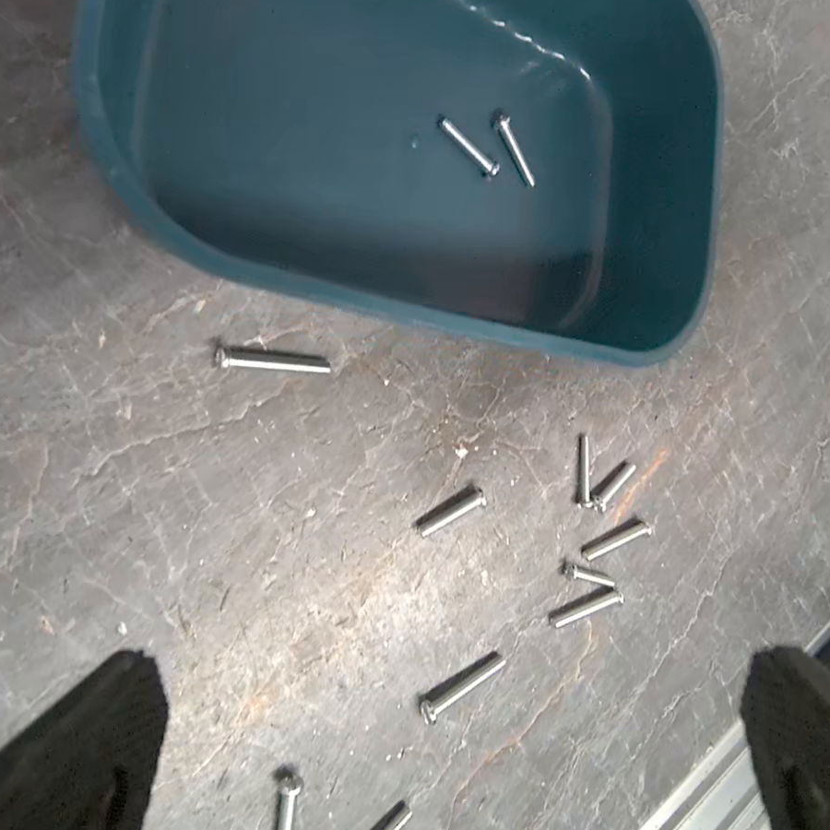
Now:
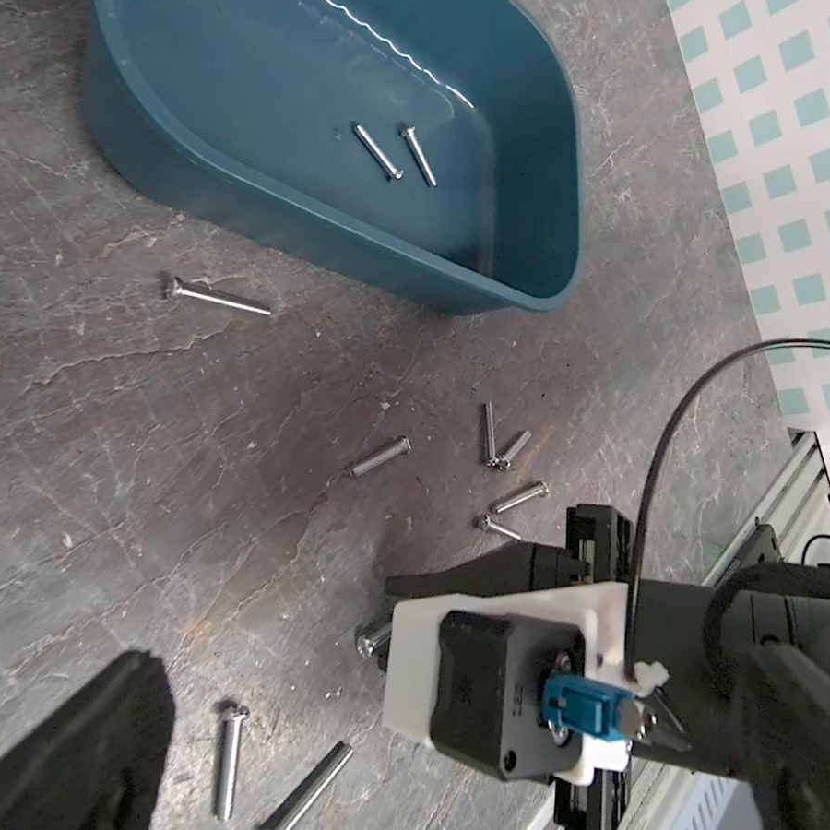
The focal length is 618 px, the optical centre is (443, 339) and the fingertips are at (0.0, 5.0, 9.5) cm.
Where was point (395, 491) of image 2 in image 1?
[470, 545]
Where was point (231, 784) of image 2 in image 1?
out of view
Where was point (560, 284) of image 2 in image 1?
[676, 326]
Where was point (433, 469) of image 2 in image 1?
[515, 517]
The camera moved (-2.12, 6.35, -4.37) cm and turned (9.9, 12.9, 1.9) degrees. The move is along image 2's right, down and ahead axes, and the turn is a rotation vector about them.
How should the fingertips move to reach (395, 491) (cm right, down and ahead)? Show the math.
Same point in image 1: (470, 545)
Lens distortion: small
With the camera's turn undone = (470, 545) rotated by (-9.9, -12.9, -1.9) degrees = (335, 678)
Parallax in y = 678 − 491 = 187 px
Pixels from centre = 678 − 339 = 339 px
Depth = (focal length × move down − pixels from centre × move ahead) / parallax = (618 × 6.35 − 339 × (-4.37)) / 187 = (3924.3 − (-1481.43)) / 187 = 5405.73 / 187 = 28.9 cm
Right of the camera ≈ -2.2 cm
Down from the camera ≈ 6.7 cm
From the fingertips = (right, down, depth) − fingertips = (-2.2, 6.7, 28.9) − (0.0, 5.0, 9.5) = (-2.2, 1.7, 19.4) cm
Between the fingers? no
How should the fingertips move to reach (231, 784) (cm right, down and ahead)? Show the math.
Same point in image 1: out of view, so can't triangulate
Depth by eye ≈ 21.6 cm
Right of the camera ≈ -7.4 cm
Down from the camera ≈ 14.6 cm
From the fingertips = (right, down, depth) − fingertips = (-7.4, 14.6, 21.6) − (0.0, 5.0, 9.5) = (-7.4, 9.6, 12.1) cm
Between the fingers? no
